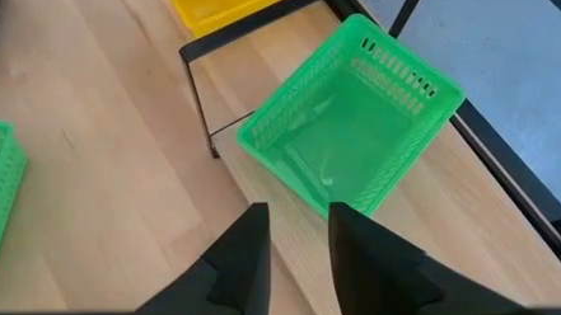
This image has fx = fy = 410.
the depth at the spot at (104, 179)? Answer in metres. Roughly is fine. Approximately 0.38 metres
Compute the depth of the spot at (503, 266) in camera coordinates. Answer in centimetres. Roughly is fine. Approximately 37 centimetres
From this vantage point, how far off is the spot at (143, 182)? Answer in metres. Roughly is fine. Approximately 0.39 metres
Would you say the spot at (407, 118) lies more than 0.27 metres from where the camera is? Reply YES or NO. YES
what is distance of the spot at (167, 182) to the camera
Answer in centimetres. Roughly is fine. Approximately 39 centimetres
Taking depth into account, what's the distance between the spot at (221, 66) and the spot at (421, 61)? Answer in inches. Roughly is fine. Approximately 8 inches
